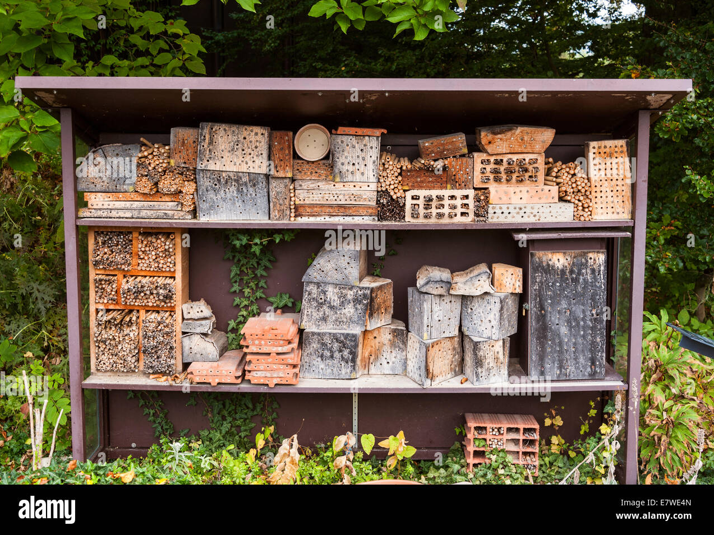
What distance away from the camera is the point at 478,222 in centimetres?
324

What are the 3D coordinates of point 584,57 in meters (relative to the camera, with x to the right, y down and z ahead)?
(2.67, -2.47, 5.49)

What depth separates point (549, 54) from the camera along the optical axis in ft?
18.0

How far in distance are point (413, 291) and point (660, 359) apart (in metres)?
1.97

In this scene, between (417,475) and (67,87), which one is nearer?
(67,87)

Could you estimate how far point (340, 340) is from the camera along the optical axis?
330cm

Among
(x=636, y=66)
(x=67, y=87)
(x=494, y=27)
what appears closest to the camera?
(x=67, y=87)

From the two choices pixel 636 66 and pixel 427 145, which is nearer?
pixel 427 145

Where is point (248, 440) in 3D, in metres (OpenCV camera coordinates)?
(-0.88, 1.41, 3.79)

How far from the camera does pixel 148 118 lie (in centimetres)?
329

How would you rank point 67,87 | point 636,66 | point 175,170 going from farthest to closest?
1. point 636,66
2. point 175,170
3. point 67,87

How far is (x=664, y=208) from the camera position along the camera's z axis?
14.8 feet

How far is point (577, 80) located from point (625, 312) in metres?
1.65

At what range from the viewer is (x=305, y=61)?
5685 millimetres

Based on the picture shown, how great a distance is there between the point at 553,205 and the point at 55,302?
4487 millimetres

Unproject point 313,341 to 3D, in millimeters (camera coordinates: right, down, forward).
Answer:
(-311, 526, 3313)

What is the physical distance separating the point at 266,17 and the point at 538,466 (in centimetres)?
582

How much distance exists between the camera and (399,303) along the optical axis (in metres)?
3.69

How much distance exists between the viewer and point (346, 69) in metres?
5.41

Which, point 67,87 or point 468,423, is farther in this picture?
point 468,423

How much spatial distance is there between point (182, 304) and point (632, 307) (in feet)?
10.4

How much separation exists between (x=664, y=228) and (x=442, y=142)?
2637mm

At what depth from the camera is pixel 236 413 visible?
377cm
